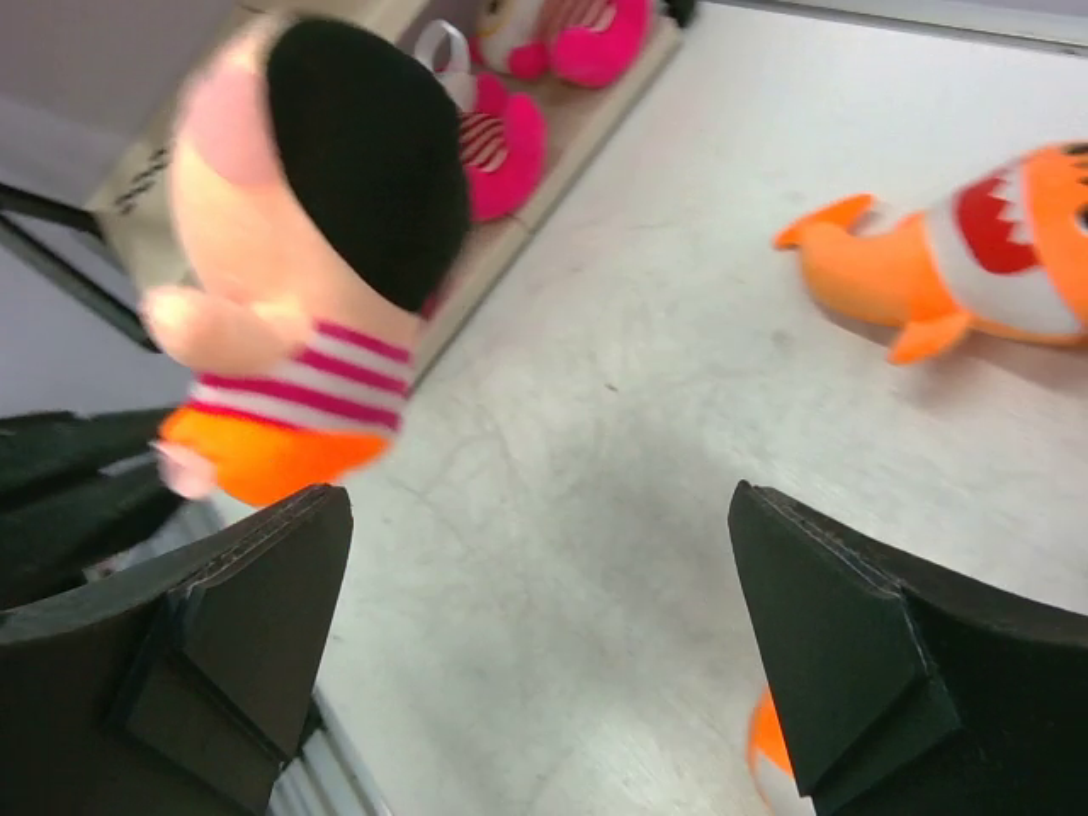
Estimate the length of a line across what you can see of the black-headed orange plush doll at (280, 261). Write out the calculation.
Actual size ≈ 7.7 cm
Endpoints: (183, 244), (435, 289)
Size in pixels = √((435 - 183)² + (289 - 244)²) = 256 px
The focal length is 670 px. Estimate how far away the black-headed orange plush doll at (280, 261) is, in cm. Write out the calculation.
Distance from the camera = focal length × actual size / size in pixels = 670 × 7.7 / 256 = 20.2 cm
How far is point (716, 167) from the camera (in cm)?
54.7
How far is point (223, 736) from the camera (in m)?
0.094
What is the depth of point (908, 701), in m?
0.078
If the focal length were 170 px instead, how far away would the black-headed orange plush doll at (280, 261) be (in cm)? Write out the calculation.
Distance from the camera = focal length × actual size / size in pixels = 170 × 7.7 / 256 = 5.1 cm
